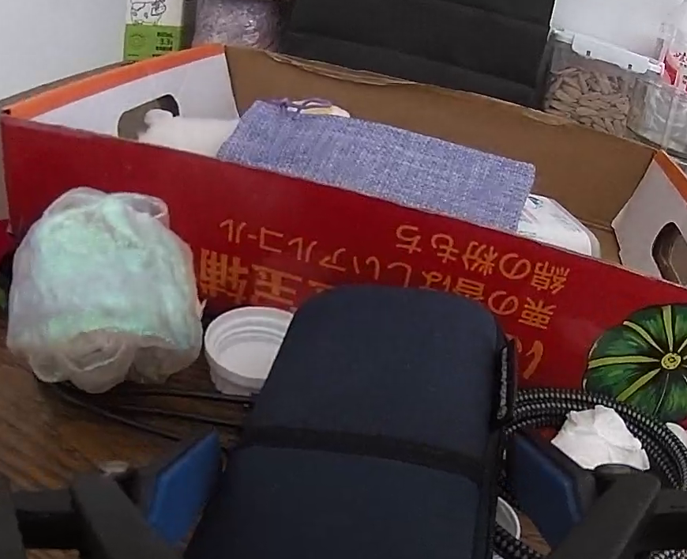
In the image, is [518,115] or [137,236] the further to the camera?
[518,115]

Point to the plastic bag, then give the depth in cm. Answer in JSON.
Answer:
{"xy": [104, 283], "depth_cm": 16.1}

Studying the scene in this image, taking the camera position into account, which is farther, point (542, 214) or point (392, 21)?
point (392, 21)

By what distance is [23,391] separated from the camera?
18.7 cm

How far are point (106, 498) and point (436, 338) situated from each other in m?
0.110

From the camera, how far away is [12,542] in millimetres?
64

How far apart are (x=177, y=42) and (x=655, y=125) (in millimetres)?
537

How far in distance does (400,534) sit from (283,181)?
5.01 inches

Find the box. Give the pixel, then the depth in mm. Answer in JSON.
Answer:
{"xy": [444, 251], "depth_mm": 195}

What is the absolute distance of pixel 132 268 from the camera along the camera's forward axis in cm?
16.7

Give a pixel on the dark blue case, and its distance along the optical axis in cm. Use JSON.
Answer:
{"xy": [381, 441], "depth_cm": 12.6}

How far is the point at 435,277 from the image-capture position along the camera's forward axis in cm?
20.1

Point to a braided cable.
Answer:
[665,441]

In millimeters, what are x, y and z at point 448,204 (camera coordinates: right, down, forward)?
(45, -32, 247)

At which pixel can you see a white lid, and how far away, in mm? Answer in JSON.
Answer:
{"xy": [246, 346], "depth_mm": 205}

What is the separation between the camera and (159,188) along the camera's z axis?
0.699 ft

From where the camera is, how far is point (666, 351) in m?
0.189

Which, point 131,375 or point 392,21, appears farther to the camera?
point 392,21

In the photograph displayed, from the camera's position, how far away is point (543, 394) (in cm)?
20.3

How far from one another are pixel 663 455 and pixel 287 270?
5.93 inches

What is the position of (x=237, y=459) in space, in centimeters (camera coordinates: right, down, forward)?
(-2.4, 4.1, 12.8)

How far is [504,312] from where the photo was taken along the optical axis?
20.0cm
